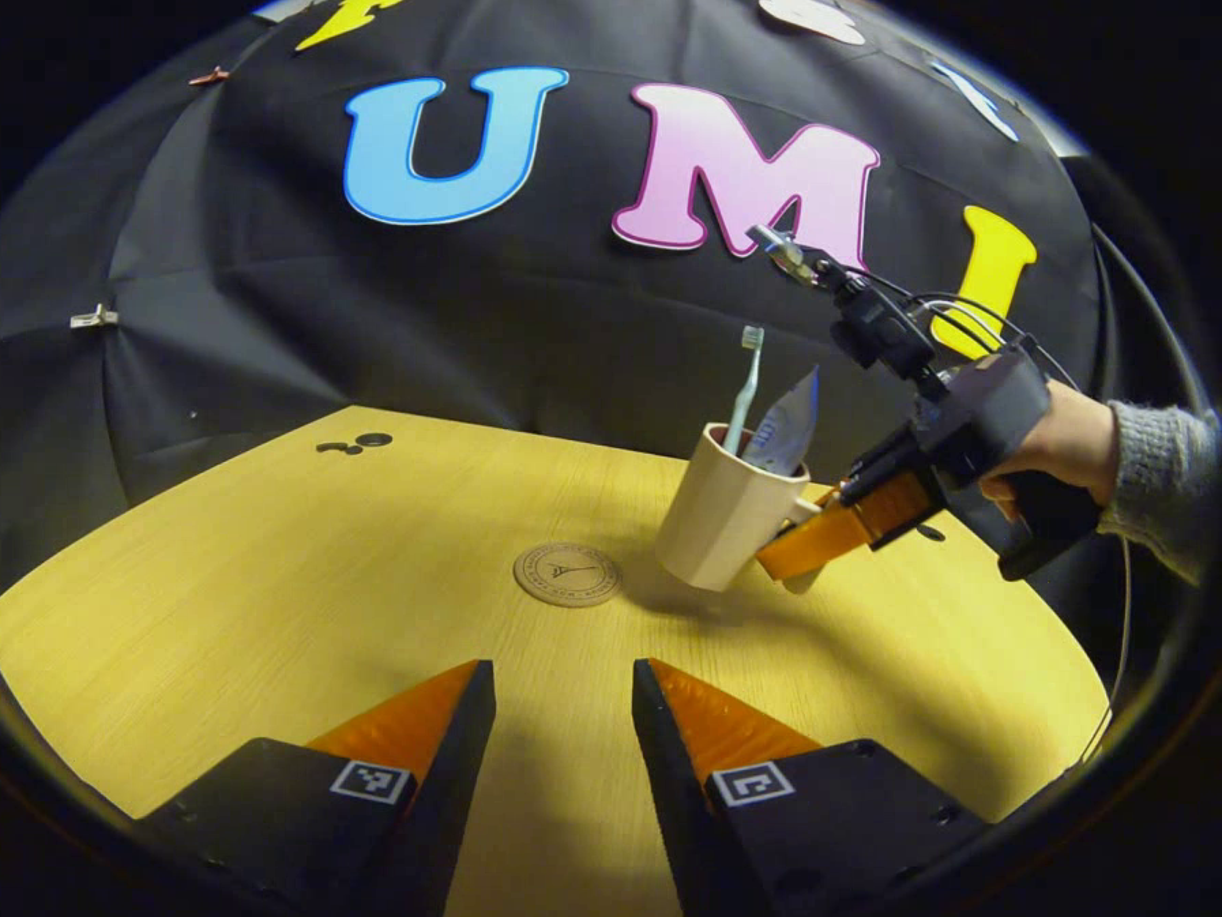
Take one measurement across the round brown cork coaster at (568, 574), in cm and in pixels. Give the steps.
Real size: about 9.2 cm
Opposite edges: (514, 574), (620, 574)
Size in the image = 620 - 514 = 106 px
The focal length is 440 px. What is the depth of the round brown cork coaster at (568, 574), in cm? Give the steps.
Distance from the camera = focal length * real size / size in the image = 440 * 9.2 / 106 = 38.2 cm
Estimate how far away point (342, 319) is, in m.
0.579
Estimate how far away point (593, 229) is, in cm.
47.2
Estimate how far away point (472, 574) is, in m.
0.346
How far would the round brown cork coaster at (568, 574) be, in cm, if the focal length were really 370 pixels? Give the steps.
Distance from the camera = focal length * real size / size in the image = 370 * 9.2 / 106 = 32.1 cm
